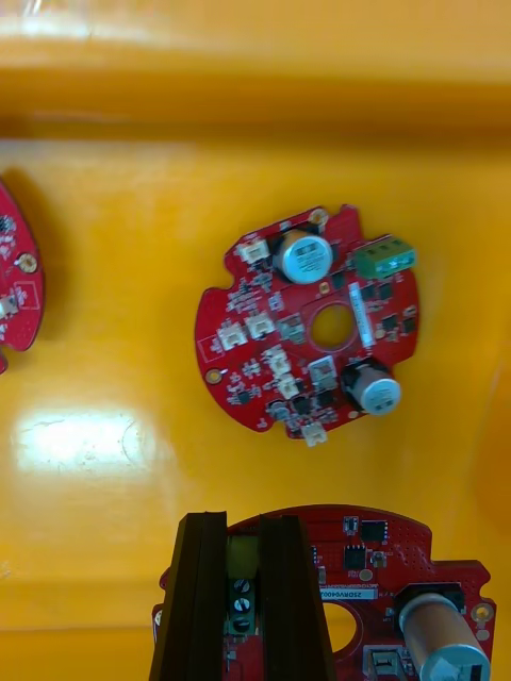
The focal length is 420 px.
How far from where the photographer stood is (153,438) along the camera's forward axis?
0.19 metres

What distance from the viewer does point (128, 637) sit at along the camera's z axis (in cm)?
23.8

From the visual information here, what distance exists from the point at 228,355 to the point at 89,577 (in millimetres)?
161

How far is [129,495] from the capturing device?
0.659ft

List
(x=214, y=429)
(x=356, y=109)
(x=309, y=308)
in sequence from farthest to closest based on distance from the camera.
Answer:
(x=214, y=429) > (x=309, y=308) > (x=356, y=109)

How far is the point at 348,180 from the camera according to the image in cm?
14.7

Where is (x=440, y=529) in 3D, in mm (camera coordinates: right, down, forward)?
(105, 107, 223)

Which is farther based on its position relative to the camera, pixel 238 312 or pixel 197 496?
pixel 197 496

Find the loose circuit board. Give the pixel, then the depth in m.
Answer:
(310, 325), 0.160 m

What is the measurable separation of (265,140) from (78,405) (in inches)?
5.12

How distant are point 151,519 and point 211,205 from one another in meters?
0.15

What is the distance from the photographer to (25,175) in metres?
0.14

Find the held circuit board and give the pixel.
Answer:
[362,575]

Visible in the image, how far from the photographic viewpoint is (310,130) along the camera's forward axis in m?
0.14

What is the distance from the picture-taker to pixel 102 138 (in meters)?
0.14

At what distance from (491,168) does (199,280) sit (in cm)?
11.3

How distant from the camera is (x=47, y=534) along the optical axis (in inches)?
8.26

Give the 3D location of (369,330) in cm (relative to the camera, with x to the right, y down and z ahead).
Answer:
(4.9, 0.0, 16.6)
